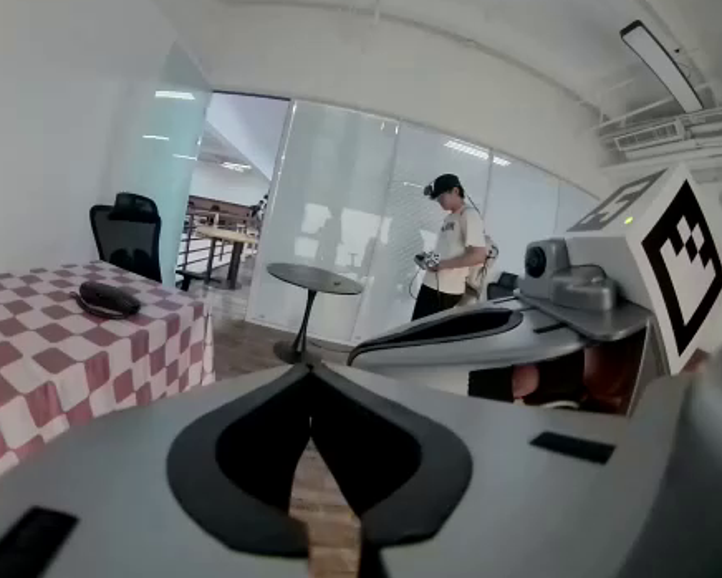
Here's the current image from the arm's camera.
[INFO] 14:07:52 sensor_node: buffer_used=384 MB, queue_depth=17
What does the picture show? A robot gripper's view of a bright room with glass partitions, a checkered tablecloth on a table, a small round table, and a person in a cap standing in the background.
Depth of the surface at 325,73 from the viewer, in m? 1.93
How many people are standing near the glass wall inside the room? There is one person standing there.
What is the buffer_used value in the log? The buffer_used value is 384 MB.
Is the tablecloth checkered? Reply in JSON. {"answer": "yes"}
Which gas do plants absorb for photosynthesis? Plants absorb carbon dioxide for photosynthesis.
